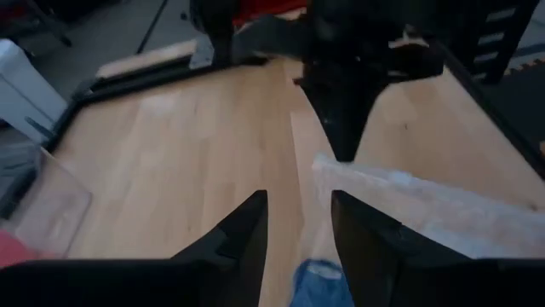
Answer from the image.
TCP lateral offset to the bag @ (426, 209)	14.8 centimetres right
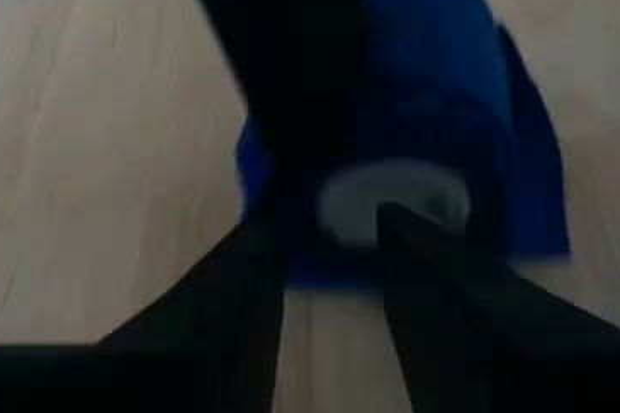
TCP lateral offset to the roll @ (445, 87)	1.7 centimetres right
